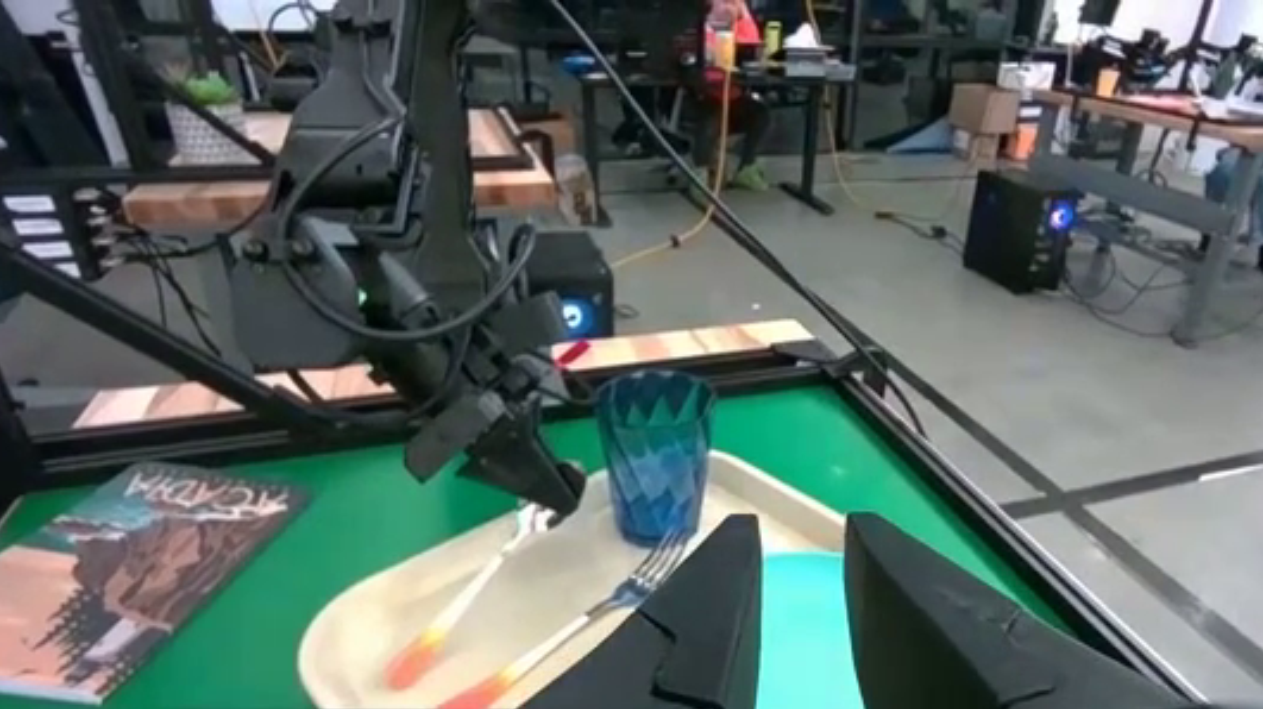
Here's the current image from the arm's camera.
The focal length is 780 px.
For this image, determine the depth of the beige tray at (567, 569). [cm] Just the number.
56.6

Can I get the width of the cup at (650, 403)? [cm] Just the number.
7.4

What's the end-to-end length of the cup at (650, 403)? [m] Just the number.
0.129

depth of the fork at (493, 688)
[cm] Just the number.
46.9

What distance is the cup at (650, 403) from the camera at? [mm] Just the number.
594

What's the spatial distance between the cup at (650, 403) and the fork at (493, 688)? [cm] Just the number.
23.0

